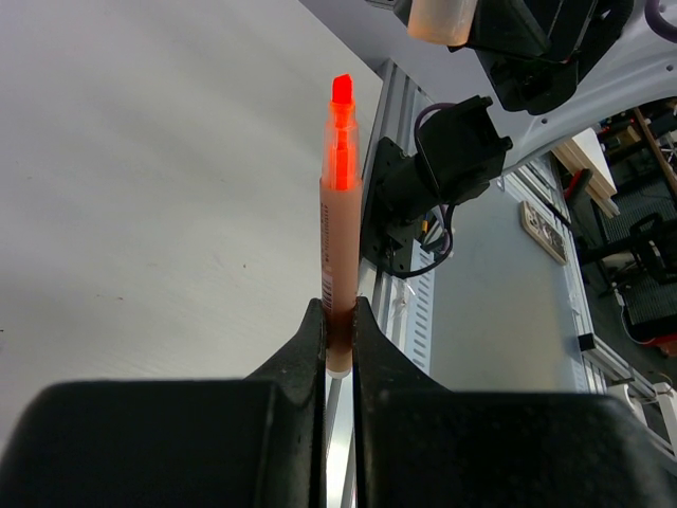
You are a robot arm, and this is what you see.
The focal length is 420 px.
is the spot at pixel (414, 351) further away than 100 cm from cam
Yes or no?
no

